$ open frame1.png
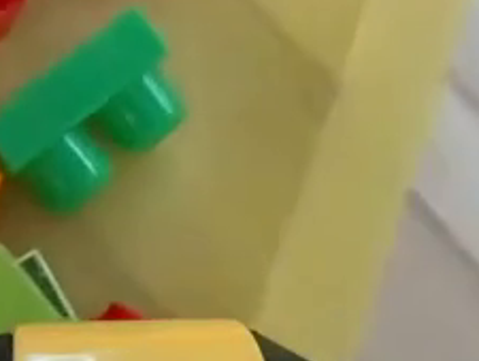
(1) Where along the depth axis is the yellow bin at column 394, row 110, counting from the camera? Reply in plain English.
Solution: Close to 0.275 m.
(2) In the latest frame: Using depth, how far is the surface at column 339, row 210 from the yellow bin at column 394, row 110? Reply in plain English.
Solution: Looks like 0.043 m.
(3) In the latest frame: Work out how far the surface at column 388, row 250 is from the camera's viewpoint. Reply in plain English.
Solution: 0.264 m.
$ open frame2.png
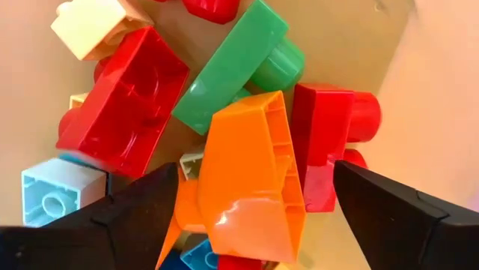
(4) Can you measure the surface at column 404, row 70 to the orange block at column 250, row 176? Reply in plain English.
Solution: roughly 0.112 m
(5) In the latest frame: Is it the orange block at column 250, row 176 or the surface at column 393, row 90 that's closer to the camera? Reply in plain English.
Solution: The orange block at column 250, row 176 is nearer.
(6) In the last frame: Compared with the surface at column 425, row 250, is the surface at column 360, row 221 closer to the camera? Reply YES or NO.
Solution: NO
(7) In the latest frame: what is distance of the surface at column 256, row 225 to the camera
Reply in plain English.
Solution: I'd estimate 0.095 m.
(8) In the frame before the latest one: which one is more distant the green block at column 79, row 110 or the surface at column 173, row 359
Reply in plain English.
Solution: The farther one is the green block at column 79, row 110.
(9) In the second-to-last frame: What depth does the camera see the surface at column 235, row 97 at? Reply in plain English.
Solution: Maybe 0.262 m.
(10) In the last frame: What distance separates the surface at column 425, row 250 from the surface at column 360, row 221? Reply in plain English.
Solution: Approximately 0.027 m.
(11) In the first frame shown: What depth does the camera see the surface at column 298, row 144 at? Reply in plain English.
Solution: Roughly 0.264 m from the viewpoint.
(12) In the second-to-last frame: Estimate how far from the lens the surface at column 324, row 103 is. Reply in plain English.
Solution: The depth is 0.270 m.
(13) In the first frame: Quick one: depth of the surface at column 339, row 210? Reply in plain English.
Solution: It's roughly 0.262 m from the lens.
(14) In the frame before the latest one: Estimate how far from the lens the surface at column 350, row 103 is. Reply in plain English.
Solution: About 0.272 m.
